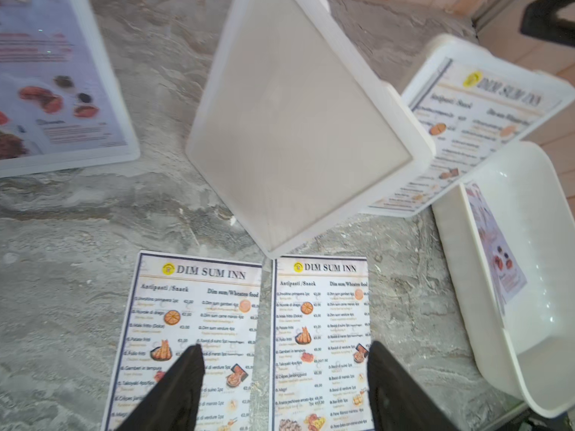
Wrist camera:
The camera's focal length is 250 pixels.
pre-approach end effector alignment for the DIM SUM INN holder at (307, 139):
right: 2 centimeters and up: 4 centimeters
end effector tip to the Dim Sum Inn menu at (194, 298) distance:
22 centimeters
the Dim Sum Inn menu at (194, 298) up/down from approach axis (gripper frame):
down: 12 centimeters
